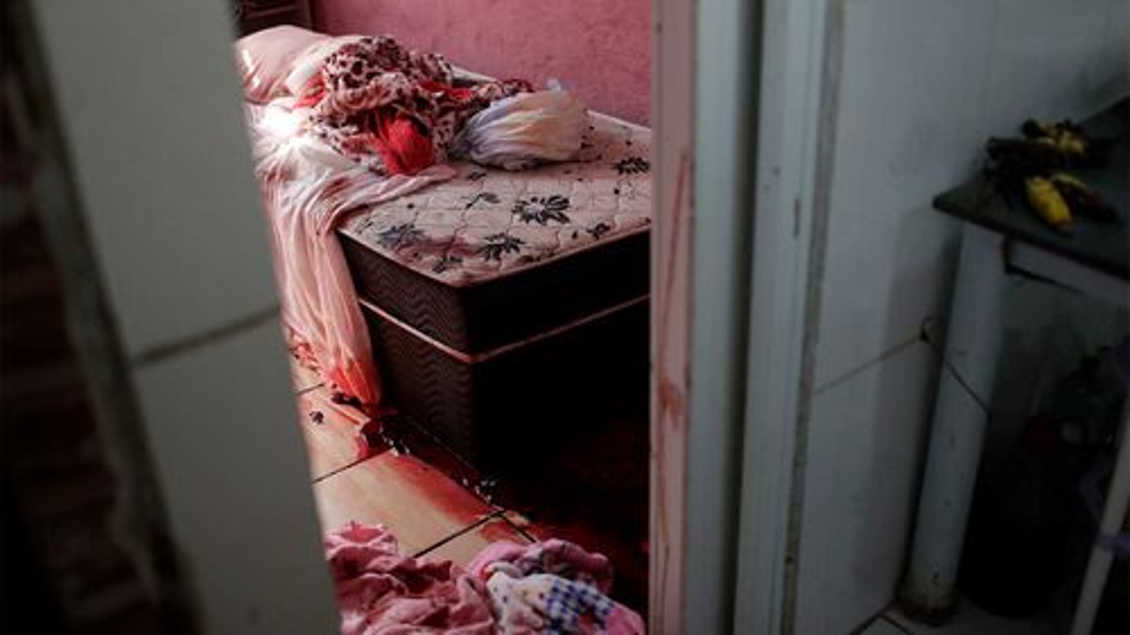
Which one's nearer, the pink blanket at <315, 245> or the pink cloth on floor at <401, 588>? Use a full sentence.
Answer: When the pink blanket at <315, 245> and the pink cloth on floor at <401, 588> are compared by distance to the camera, the closer is the pink cloth on floor.
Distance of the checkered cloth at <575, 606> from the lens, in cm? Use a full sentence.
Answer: The checkered cloth at <575, 606> lies at roughly 362.2 cm from the camera.
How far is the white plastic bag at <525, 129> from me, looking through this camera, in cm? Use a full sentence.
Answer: Looking through the camera, the white plastic bag at <525, 129> is about 479.8 cm away.
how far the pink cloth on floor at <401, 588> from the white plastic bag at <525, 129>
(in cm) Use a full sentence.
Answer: The pink cloth on floor at <401, 588> and the white plastic bag at <525, 129> sit about 162.9 cm from each other.
